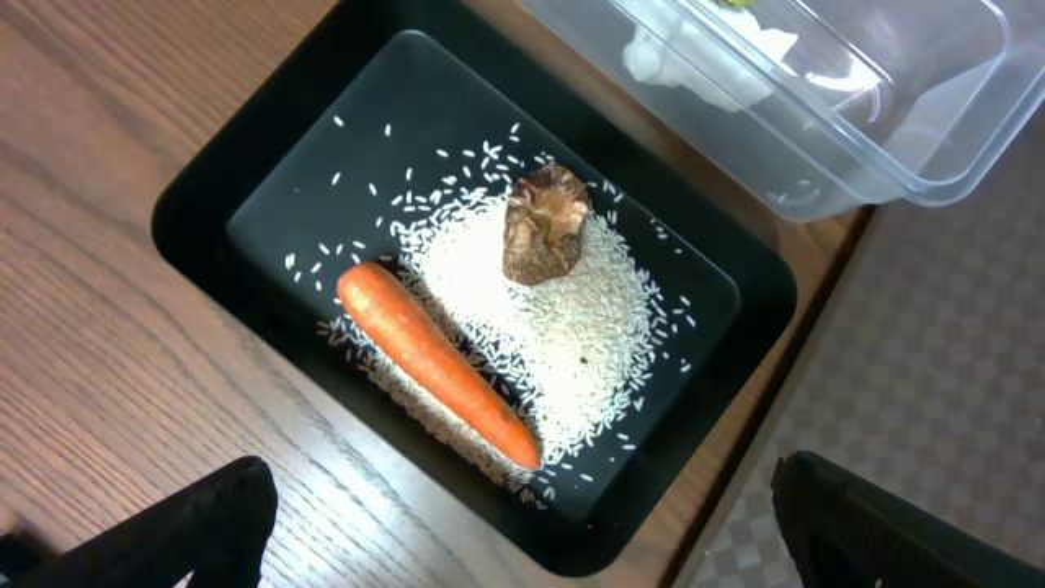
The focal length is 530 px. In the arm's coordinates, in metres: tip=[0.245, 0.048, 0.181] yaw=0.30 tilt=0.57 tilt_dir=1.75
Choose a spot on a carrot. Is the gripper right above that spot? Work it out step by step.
Carrot: pixel (382, 307)
Spot straight below the gripper: (496, 398)
Gap right in the image ≈ -0.055 m
Gap up in the image ≈ 0.043 m
Image right, in the arm's axes = (cos(yaw), sin(yaw)) = (cos(0.30), sin(0.30)) = (0.955, 0.296)
Image up, in the arm's axes = (-sin(yaw), cos(yaw)) = (-0.296, 0.955)
Move = gap right × image right + gap up × image up = -0.055 × (0.955, 0.296) + 0.043 × (-0.296, 0.955) = (-0.065, 0.025) m
New position = tip + move = (0.245, 0.048) + (-0.065, 0.025) = (0.180, 0.073) m
Distance to move = √((-0.065)² + 0.025²) = 0.070 m
Lined up (within 0.02 m)? 0.070 ≥ 0.02, so no
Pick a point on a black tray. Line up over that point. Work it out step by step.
Black tray: pixel (400, 64)
Spot straight below the gripper: (496, 398)
Gap right in the image ≈ -0.057 m
Gap up in the image ≈ 0.182 m
Image right, in the arm's axes = (cos(yaw), sin(yaw)) = (cos(0.30), sin(0.30)) = (0.955, 0.296)
Image up, in the arm's axes = (-sin(yaw), cos(yaw)) = (-0.296, 0.955)
Move = gap right × image right + gap up × image up = -0.057 × (0.955, 0.296) + 0.182 × (-0.296, 0.955) = (-0.108, 0.157) m
New position = tip + move = (0.245, 0.048) + (-0.108, 0.157) = (0.137, 0.205) m
Distance to move = √((-0.108)² + 0.157²) = 0.191 m
Lined up already (within 0.02 m)? 0.191 ≥ 0.02, so no
